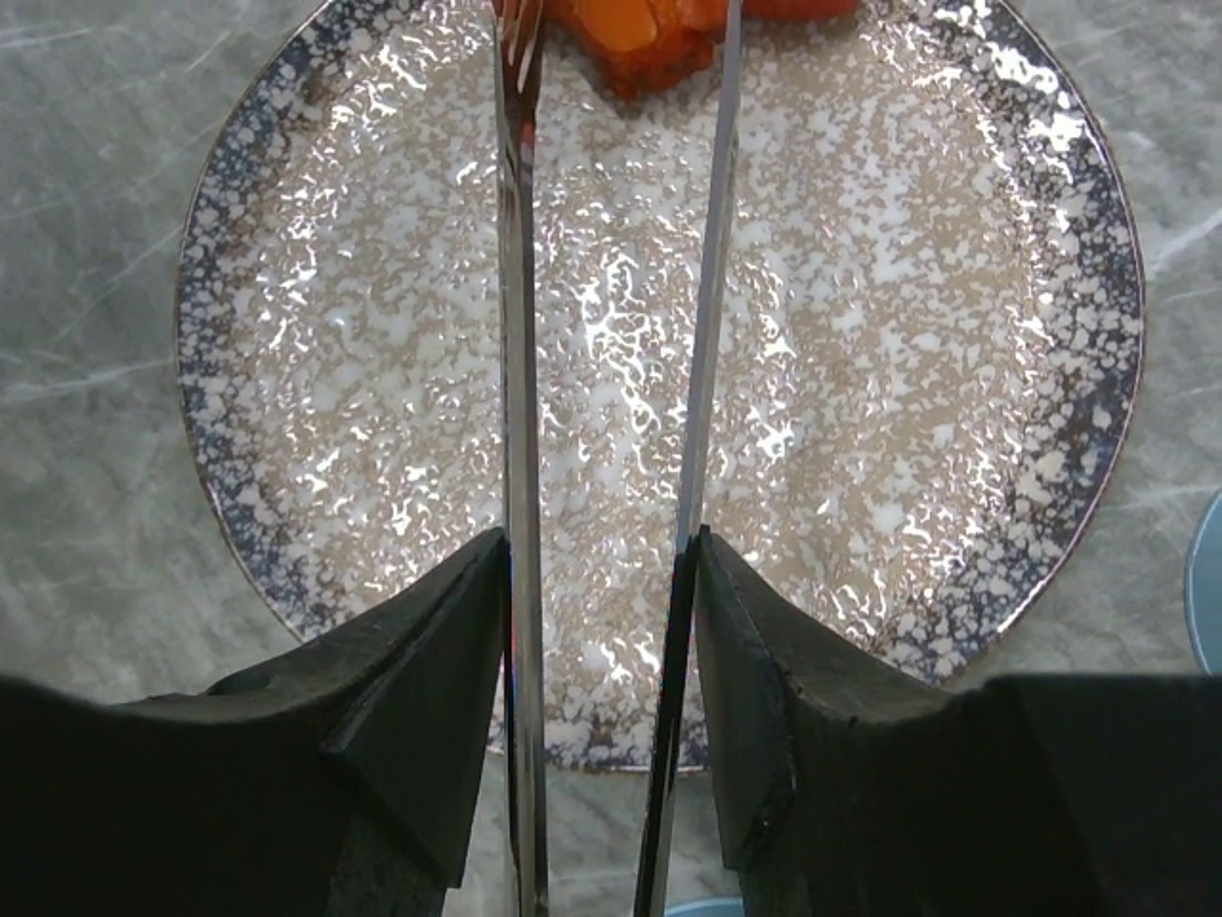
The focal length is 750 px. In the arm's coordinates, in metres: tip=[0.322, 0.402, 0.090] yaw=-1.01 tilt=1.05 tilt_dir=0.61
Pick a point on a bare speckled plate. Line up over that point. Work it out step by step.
Bare speckled plate: at (930, 344)
Where the gripper would land: (629, 558)
Gap right in the image ~ 0.088 m
Gap up in the image ~ 0.061 m
Image right, in the arm's axes = (cos(yaw), sin(yaw)) = (cos(-1.01), sin(-1.01)) = (0.532, -0.847)
Image up, in the arm's axes = (-sin(yaw), cos(yaw)) = (0.847, 0.532)
Move = gap right * image right + gap up * image up = 0.088 * (0.532, -0.847) + 0.061 * (0.847, 0.532) = (0.098, -0.042) m
Target = tip + move = (0.322, 0.402) + (0.098, -0.042) = (0.420, 0.360) m
Distance to move = sqrt(0.098**2 + (-0.042)**2) = 0.107 m
Lined up already (within 0.02 m)? 0.107 >= 0.02, so no
